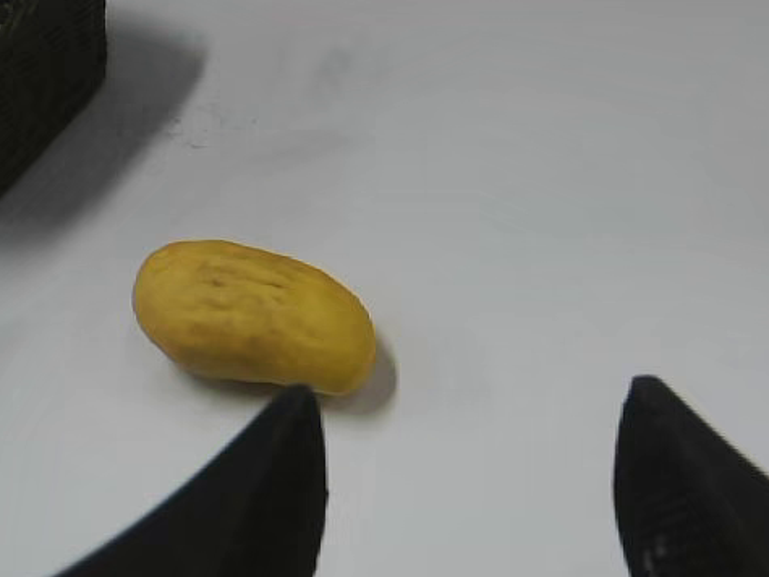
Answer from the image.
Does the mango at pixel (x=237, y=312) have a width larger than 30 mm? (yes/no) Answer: yes
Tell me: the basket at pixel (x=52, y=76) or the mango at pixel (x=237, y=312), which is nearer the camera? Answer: mango
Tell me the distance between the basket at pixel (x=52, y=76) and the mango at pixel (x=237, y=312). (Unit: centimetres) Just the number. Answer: 19.8
